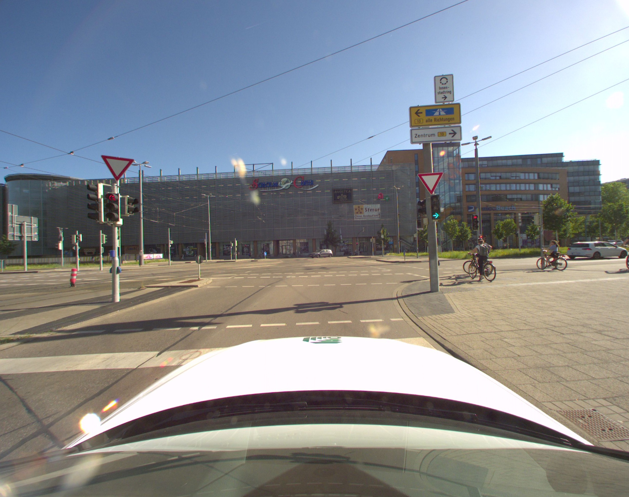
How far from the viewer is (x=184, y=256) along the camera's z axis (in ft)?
215

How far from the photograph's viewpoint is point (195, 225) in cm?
6492

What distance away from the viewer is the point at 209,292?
836cm

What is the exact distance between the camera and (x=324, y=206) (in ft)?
251

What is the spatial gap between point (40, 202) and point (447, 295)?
103363mm

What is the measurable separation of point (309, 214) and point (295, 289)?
54.8m

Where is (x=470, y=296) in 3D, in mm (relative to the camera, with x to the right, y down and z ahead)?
(4376, 1395, 6789)

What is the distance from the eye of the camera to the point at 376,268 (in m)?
16.9

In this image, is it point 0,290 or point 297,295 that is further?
point 0,290

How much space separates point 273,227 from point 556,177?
275 feet

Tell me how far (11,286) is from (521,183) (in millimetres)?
94540

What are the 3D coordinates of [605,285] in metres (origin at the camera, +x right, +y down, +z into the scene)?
(8.75, 1.16, 7.17)

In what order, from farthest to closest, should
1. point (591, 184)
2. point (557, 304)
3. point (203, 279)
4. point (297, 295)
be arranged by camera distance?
1. point (591, 184)
2. point (203, 279)
3. point (297, 295)
4. point (557, 304)

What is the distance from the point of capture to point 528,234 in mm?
59474

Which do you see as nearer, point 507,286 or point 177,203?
point 507,286

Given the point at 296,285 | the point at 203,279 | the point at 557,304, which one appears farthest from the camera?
the point at 203,279

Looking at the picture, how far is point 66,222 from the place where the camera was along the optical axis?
6969 cm

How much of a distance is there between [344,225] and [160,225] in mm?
50963

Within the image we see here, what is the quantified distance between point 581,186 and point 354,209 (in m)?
73.1

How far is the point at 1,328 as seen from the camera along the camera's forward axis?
4.56m

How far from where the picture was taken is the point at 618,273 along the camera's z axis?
31.4ft

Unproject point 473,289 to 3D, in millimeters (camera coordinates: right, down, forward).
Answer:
(5061, 1367, 7728)
